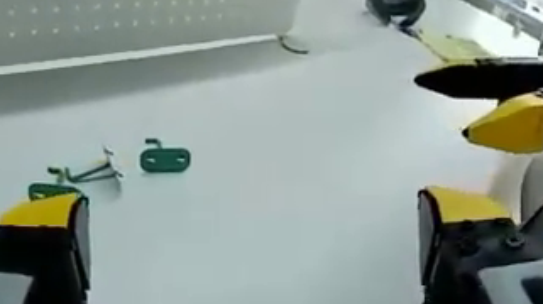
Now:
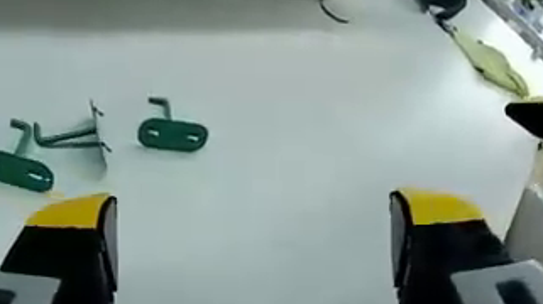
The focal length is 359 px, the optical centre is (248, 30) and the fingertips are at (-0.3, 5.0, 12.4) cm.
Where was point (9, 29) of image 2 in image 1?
[30, 106]
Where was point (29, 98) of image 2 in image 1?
[56, 150]
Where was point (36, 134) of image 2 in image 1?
[67, 174]
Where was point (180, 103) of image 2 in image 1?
[169, 139]
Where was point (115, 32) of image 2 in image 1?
[112, 97]
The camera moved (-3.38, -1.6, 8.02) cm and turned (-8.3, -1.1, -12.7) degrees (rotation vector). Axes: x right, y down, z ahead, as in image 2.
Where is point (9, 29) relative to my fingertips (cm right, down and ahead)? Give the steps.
Match in image 1: (30, 106)
Lens distortion: too large to triangulate
Estimated depth ≈ 23.0 cm
Right of the camera ≈ -18.3 cm
Down from the camera ≈ -0.1 cm
From the fingertips = (right, down, depth) - fingertips = (-18.3, -0.1, 23.0) - (-0.3, 5.0, 12.4) = (-18.0, -5.1, 10.6) cm
Between the fingers? no
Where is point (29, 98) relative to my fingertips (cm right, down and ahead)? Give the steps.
Match in image 1: (56, 150)
Lens distortion: too large to triangulate
Estimated depth ≈ 19.7 cm
Right of the camera ≈ -14.1 cm
Down from the camera ≈ 4.4 cm
From the fingertips = (right, down, depth) - fingertips = (-14.1, 4.4, 19.7) - (-0.3, 5.0, 12.4) = (-13.8, -0.6, 7.3) cm
Between the fingers? no
